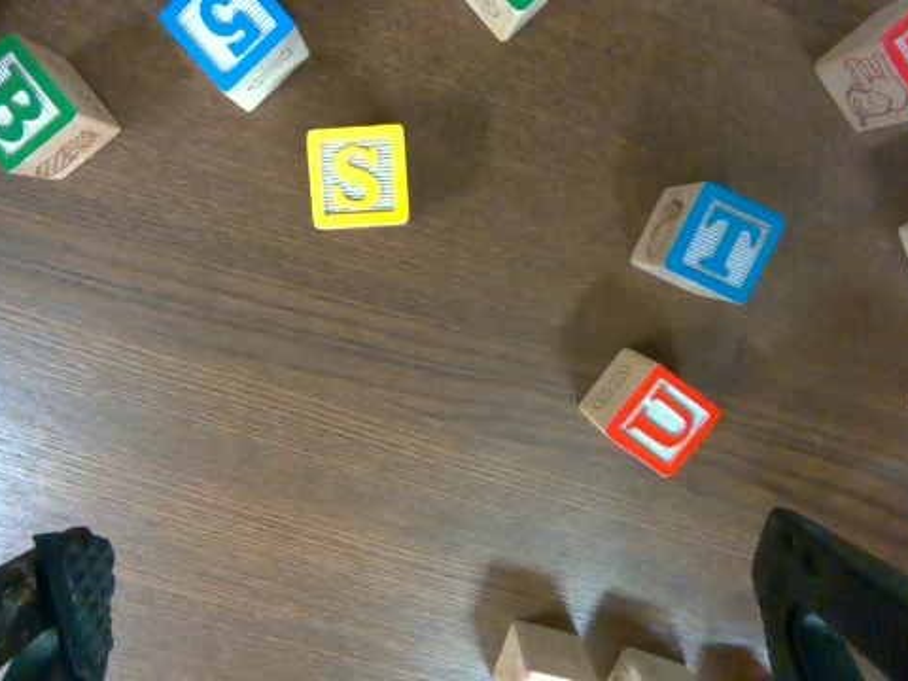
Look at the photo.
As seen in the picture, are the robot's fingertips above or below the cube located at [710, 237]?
below
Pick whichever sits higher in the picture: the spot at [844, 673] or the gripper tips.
the gripper tips
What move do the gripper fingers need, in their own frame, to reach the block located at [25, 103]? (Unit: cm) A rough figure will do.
12 centimeters left / 6 centimeters up / 13 centimeters forward
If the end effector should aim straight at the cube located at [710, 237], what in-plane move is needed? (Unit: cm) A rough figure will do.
9 centimeters right / 2 centimeters up
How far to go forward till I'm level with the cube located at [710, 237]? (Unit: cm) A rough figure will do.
12 centimeters
